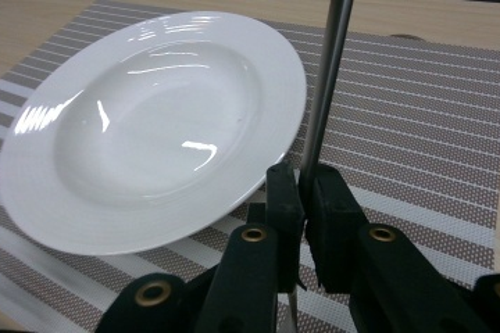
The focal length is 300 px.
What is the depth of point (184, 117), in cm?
23.2
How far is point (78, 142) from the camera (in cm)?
22.3
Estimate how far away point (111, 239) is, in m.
0.157
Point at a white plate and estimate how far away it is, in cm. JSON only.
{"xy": [145, 125], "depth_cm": 23.4}
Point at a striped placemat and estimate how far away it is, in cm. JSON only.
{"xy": [422, 104], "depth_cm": 21.5}
